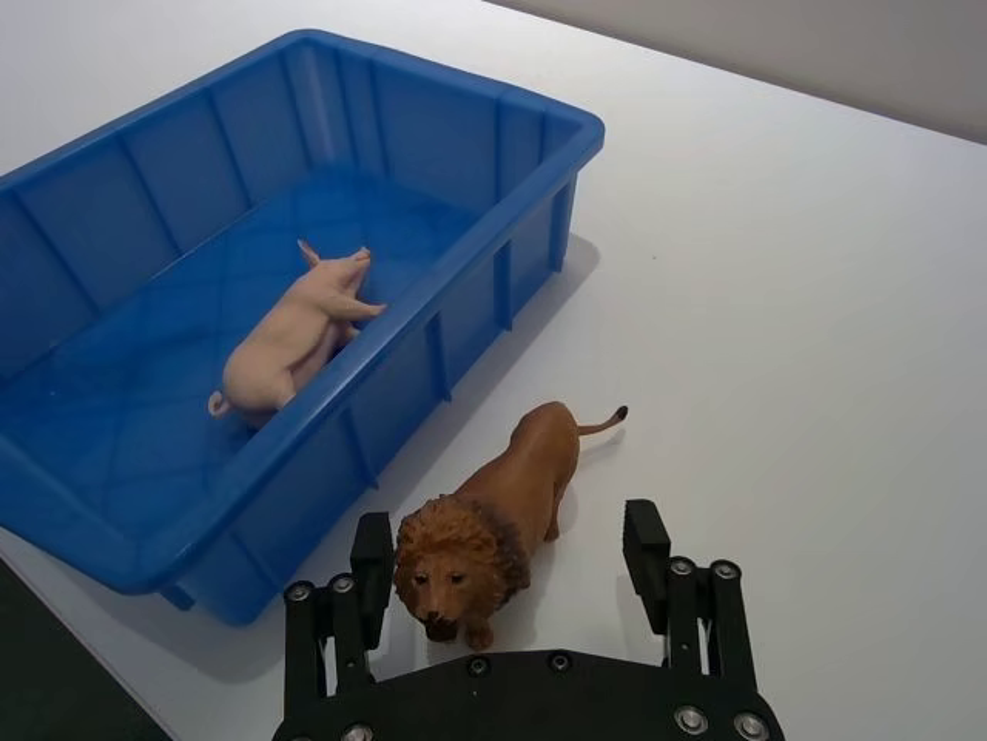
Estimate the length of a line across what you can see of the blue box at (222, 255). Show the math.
Real span ≈ 17.9 cm
Opposite edges: (85, 136), (418, 426)
Span in the image = sqrt((418 - 85)^2 + (426 - 136)^2) = 442 px
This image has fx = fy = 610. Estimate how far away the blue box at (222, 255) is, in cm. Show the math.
Depth = focal length * real span / span in the image = 610 * 17.9 / 442 = 24.7 cm
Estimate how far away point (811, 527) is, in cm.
21.9
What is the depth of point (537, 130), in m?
0.267
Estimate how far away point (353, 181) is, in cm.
34.2
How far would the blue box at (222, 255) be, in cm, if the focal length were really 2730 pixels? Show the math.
Depth = focal length * real span / span in the image = 2730 * 17.9 / 442 = 110.6 cm
